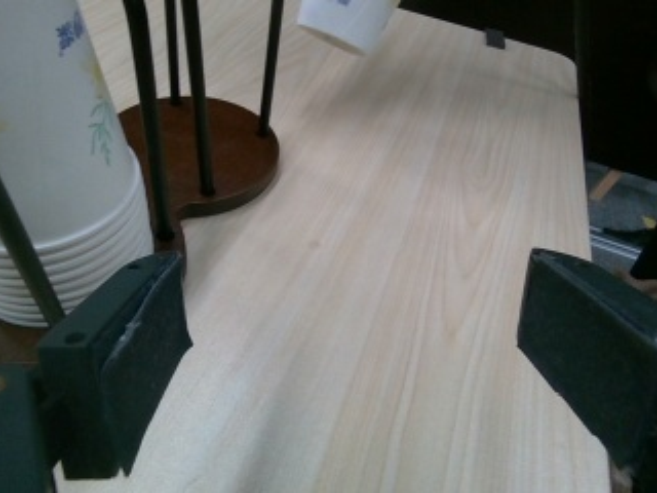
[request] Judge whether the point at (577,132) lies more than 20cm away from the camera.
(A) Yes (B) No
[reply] (A) Yes
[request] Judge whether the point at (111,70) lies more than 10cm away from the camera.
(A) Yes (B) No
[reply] (A) Yes
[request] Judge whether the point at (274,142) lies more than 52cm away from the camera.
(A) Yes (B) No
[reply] (B) No
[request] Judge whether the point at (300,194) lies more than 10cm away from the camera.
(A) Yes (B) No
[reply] (A) Yes
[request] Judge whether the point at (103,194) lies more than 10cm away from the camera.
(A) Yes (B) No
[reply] (A) Yes
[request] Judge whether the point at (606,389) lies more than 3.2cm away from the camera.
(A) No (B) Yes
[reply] (B) Yes
